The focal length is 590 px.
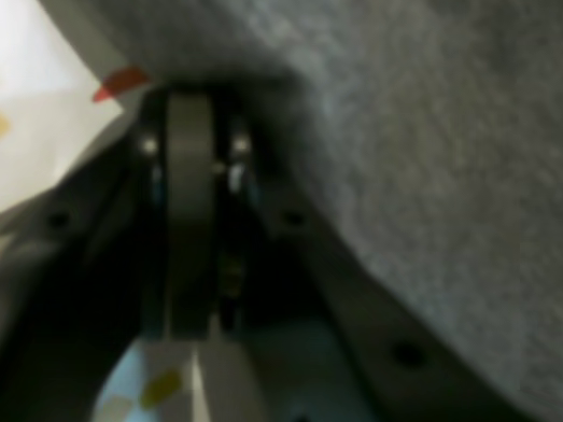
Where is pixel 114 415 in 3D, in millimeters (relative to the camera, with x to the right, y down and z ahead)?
(-31, 38, 108)

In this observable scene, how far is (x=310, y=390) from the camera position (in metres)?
0.079

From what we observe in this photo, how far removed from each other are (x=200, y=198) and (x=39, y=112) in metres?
0.034

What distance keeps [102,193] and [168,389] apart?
44 millimetres

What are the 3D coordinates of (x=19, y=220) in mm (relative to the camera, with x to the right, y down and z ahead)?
(-47, 2, 98)

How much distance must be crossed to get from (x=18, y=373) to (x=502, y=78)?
0.128 m

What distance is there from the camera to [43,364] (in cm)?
7.1

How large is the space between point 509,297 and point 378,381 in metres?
0.097

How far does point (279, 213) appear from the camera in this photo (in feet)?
0.293

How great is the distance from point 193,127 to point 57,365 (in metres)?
0.042

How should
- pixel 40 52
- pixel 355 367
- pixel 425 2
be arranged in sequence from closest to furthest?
pixel 355 367, pixel 40 52, pixel 425 2

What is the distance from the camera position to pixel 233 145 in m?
0.098

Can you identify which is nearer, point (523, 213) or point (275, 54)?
point (275, 54)

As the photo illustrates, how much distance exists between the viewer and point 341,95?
0.118 metres

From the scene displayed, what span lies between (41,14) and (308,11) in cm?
4.9

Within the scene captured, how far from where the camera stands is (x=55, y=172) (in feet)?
0.333

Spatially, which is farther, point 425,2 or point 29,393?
point 425,2

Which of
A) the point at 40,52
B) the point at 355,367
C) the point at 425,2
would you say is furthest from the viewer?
the point at 425,2

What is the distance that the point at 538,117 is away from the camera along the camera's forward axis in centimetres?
15.4

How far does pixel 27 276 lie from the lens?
7.2cm

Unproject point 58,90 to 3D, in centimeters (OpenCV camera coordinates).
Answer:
(-4.0, -2.2, 10.0)

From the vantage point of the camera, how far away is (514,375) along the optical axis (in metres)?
0.155
